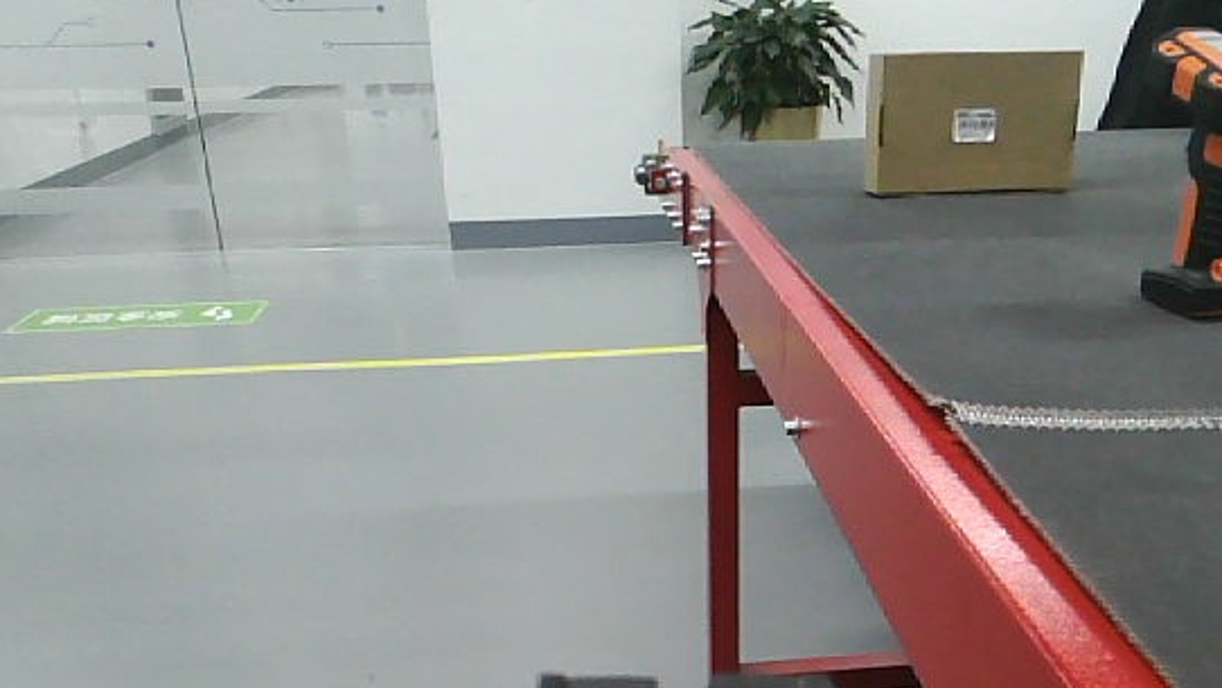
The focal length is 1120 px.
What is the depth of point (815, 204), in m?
1.294
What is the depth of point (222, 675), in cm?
170.9
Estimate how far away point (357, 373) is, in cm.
297.9
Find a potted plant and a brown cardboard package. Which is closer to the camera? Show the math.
Potted plant: at (776, 50), depth: about 400.7 cm
Brown cardboard package: at (961, 122), depth: about 131.6 cm
Compare the depths: 131.6 < 400.7
Closer to the camera: brown cardboard package
